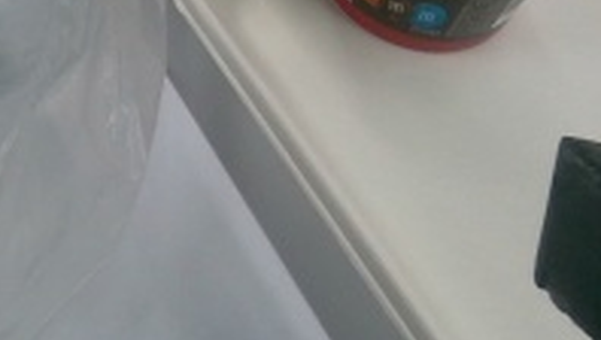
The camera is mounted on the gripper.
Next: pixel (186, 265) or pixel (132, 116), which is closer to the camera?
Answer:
pixel (132, 116)
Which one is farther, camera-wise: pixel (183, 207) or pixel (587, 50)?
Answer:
pixel (587, 50)
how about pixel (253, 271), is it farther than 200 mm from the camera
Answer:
no
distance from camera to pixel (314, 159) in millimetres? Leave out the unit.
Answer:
156
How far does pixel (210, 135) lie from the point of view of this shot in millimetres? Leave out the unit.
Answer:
179
